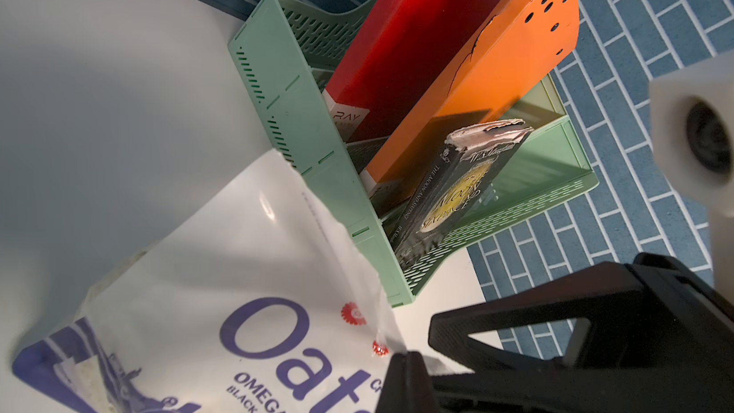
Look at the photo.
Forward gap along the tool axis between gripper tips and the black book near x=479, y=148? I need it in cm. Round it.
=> Ignoring sideways offset, the black book near x=479, y=148 is ahead of the fingertips along the approach axis by 17 cm.
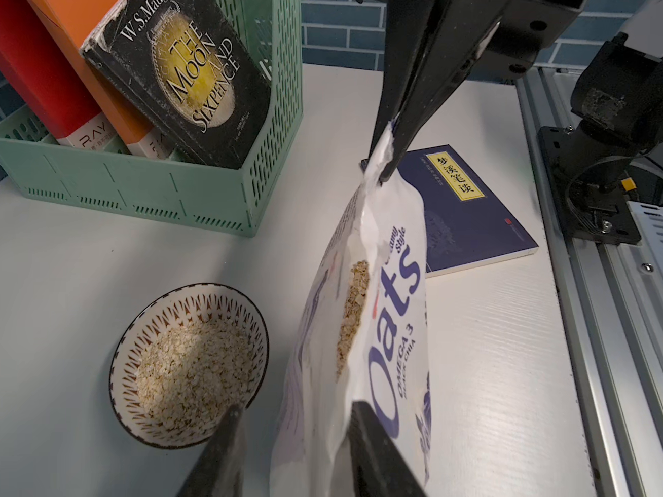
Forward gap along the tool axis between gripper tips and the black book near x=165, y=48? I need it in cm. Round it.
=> Ignoring sideways offset, the black book near x=165, y=48 is ahead of the fingertips along the approach axis by 28 cm.
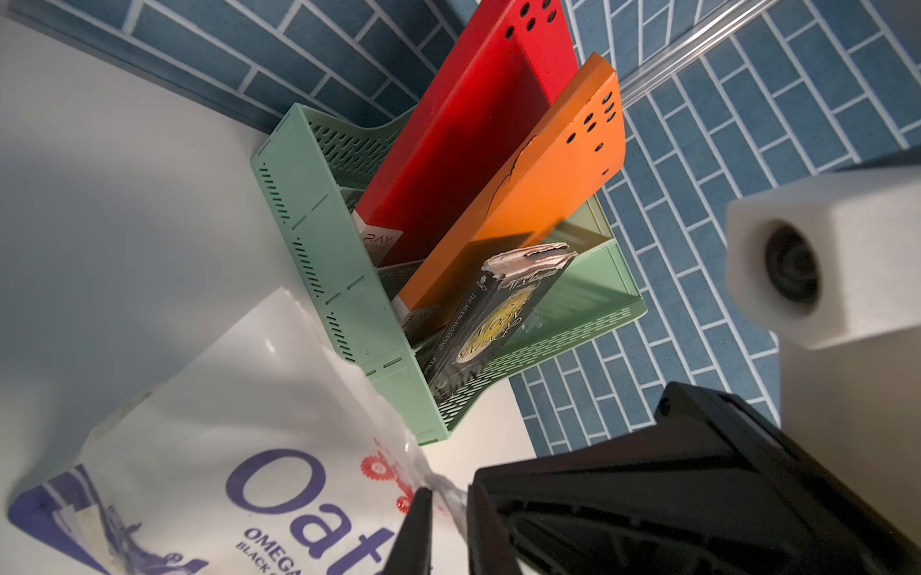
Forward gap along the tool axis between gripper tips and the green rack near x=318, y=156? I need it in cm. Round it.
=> Ignoring sideways offset, the green rack near x=318, y=156 is ahead of the fingertips along the approach axis by 26 cm.
